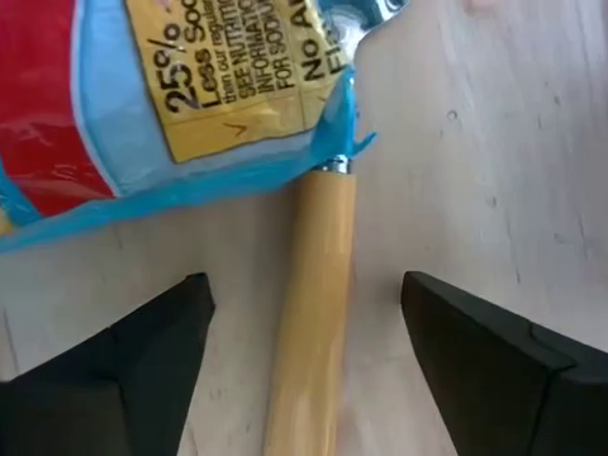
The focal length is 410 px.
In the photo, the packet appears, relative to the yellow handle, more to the left.
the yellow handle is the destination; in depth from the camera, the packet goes farther
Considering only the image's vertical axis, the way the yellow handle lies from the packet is down.
